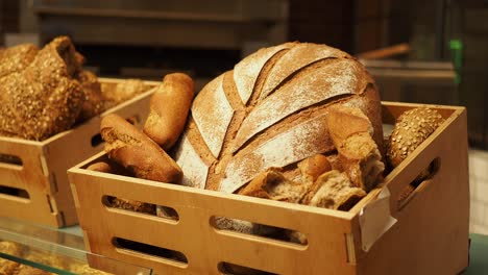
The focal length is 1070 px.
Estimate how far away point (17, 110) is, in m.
1.873
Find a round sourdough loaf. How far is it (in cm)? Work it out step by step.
Location: (270, 114)
Endpoints: (176, 161), (364, 68)
Size in the image = √((364 - 176)² + (161 - 68)²) = 210 px
Real size ≈ 30.7 cm
Depth = focal length × real size / size in the image = 1070 × 30.7 / 210 = 156.4 cm
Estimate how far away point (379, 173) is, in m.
1.384
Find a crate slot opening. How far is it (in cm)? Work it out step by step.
Location: (259, 230)
Endpoints: (210, 220), (307, 240)
Size in the image = √((307 - 210)² + (240 - 220)²) = 99 px
Real size ≈ 13.0 cm
Depth = focal length × real size / size in the image = 1070 × 13.0 / 99 = 140.5 cm
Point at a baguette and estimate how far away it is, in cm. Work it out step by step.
Location: (356, 146)
Endpoints: (339, 106), (372, 188)
Size in the image = √((372 - 339)² + (188 - 106)²) = 88 px
Real size ≈ 11.4 cm
Depth = focal length × real size / size in the image = 1070 × 11.4 / 88 = 138.6 cm
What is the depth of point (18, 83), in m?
1.901
